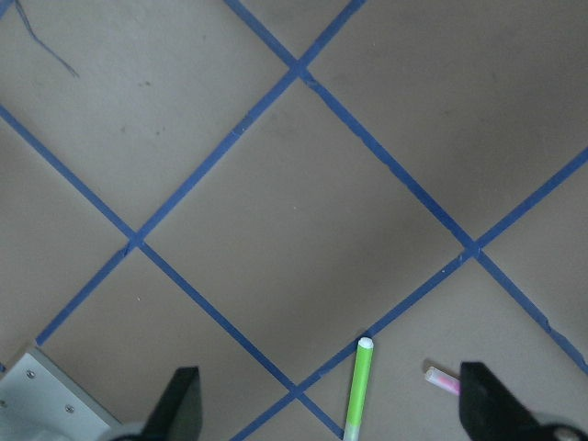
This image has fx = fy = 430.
Operator: how far between the spot at (28, 108) and the spot at (443, 130)
Report lengths in mm. Digits only.
Robot: 406
Operator: How far apart are the spot at (535, 200) and the spot at (415, 154) in real space, point to point? Report lengths in mm. Digits only.
Robot: 117
Operator: What distance is there between the spot at (242, 414) and the spot at (222, 384)? Report lengths in mm. Digits only.
Robot: 42
Operator: What depth would a depth sensor at the camera report for the spot at (222, 384)? Report lengths in mm. Digits only.
Robot: 472
Operator: Tell me the distance from the viewpoint to the spot at (363, 75). Report lengths in mm. Digits only.
Robot: 385
Operator: Give me the range from the camera to the spot at (443, 130). Report lengths in mm. Digits only.
Robot: 387
